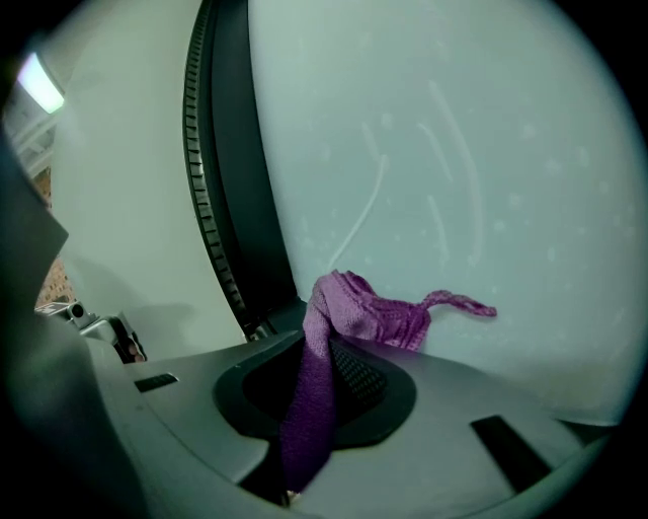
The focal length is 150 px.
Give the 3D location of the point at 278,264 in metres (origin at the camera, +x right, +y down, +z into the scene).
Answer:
(-0.058, 0.008, 0.190)

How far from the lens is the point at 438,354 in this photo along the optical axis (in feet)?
0.23

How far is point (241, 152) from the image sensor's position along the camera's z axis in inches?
5.67

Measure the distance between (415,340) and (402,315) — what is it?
0.02 meters

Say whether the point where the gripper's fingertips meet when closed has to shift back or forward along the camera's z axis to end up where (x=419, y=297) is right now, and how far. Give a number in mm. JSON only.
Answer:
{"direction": "back", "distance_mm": 25}

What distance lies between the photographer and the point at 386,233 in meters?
0.08

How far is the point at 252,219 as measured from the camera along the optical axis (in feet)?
0.55

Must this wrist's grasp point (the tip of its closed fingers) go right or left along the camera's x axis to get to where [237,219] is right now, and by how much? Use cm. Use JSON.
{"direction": "left", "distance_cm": 9.4}

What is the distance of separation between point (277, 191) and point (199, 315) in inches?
10.76

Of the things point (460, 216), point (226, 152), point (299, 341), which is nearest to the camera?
point (460, 216)

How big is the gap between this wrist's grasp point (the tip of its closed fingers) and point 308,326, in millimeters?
6

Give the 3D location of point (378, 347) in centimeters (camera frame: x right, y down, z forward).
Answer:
(3.2, 5.4, 8.2)

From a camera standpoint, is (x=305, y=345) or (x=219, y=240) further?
(x=219, y=240)

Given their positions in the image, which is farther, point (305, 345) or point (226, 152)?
point (226, 152)

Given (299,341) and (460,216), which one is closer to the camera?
(460,216)

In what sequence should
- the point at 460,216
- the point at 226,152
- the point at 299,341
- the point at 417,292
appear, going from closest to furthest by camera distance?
the point at 460,216 < the point at 417,292 < the point at 299,341 < the point at 226,152

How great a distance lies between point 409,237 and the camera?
69 millimetres

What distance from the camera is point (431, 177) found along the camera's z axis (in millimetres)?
51

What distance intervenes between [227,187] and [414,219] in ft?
0.60

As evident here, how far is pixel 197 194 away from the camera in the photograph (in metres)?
0.13

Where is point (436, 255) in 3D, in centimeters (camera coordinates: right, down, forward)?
(5.1, -0.1, 6.1)

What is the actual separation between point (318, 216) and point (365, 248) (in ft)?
0.16

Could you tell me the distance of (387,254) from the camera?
8.2 cm

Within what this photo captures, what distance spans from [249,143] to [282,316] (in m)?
0.21

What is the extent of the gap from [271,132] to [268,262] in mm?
148

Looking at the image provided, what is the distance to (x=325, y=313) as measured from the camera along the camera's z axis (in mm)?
112

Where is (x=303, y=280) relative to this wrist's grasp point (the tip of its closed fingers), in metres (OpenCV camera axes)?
(-0.019, -0.026, 0.073)
